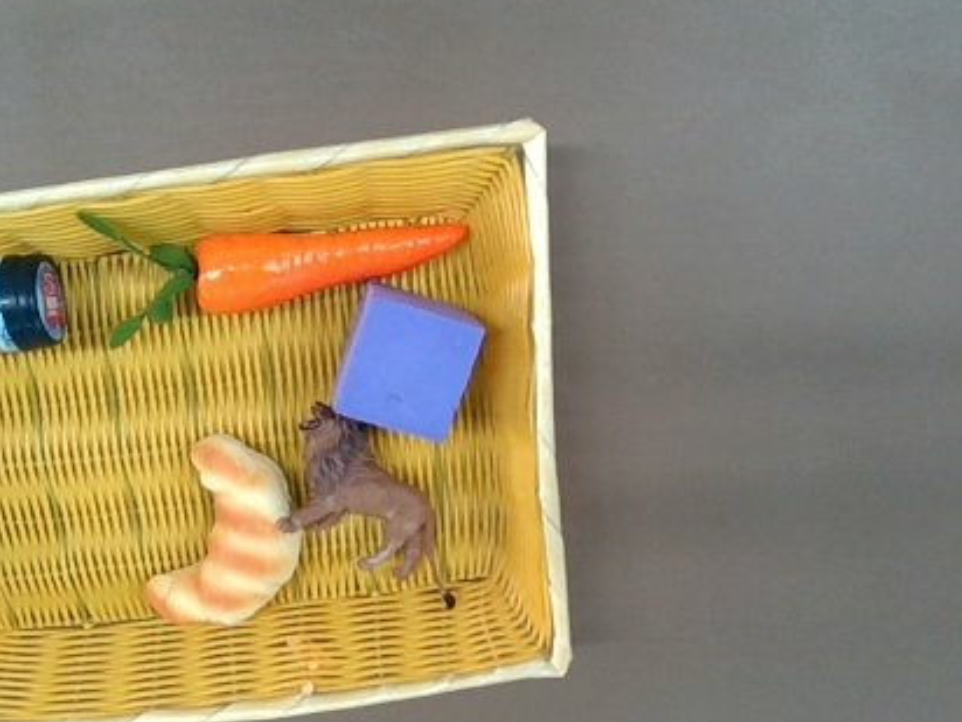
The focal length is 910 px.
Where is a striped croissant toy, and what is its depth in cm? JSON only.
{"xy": [251, 561], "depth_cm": 50.5}
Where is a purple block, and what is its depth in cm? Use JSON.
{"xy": [412, 346], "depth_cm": 44.4}
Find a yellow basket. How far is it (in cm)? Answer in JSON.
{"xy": [1, 498], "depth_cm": 52.4}
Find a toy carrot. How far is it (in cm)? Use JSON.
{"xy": [241, 272], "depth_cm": 45.5}
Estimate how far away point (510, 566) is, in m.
0.529
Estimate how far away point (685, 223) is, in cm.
49.1
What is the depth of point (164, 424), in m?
0.513
